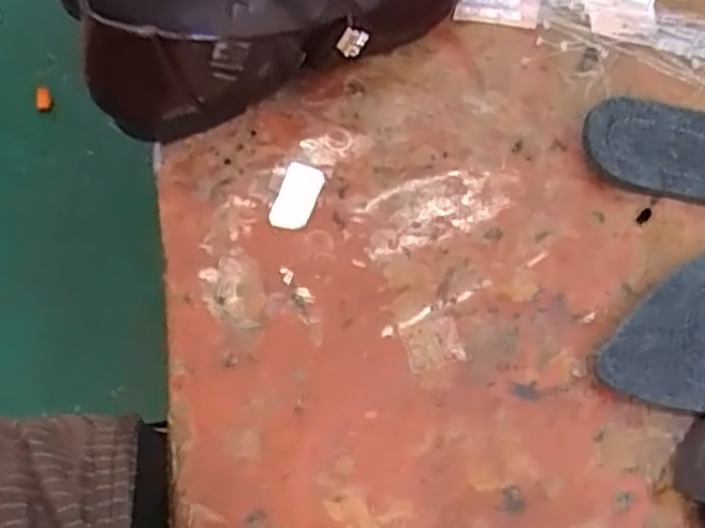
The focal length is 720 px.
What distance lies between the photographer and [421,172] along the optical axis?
386 millimetres

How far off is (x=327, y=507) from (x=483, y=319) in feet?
0.36

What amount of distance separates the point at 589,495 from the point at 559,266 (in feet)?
0.37

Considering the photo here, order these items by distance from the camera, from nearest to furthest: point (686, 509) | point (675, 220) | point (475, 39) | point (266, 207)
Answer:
point (686, 509), point (675, 220), point (266, 207), point (475, 39)

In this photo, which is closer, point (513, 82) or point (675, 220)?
point (675, 220)

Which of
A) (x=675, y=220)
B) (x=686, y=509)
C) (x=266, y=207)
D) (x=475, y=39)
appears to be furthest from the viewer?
(x=475, y=39)

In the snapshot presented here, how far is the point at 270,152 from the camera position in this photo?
0.40 m

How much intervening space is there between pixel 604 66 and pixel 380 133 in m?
0.14

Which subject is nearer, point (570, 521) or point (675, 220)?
point (570, 521)

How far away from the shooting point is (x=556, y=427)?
30.5 centimetres

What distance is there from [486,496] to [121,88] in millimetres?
267

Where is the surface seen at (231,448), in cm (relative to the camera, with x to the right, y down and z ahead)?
(-5.3, 8.2, 32.1)

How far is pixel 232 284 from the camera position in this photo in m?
0.36

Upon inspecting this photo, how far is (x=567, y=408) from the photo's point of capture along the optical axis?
309mm

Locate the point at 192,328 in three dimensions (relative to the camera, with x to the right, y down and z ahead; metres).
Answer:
(-0.075, 0.032, 0.355)

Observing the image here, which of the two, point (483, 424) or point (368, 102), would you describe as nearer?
point (483, 424)

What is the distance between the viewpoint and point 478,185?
0.38 meters

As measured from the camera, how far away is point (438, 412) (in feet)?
1.03

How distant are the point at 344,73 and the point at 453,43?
0.07 metres

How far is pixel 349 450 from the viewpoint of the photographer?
31.0 cm

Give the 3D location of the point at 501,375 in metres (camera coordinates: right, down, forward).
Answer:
(0.069, 0.051, 0.322)

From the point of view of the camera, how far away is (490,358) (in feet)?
1.07

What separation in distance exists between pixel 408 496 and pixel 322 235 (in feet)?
0.47
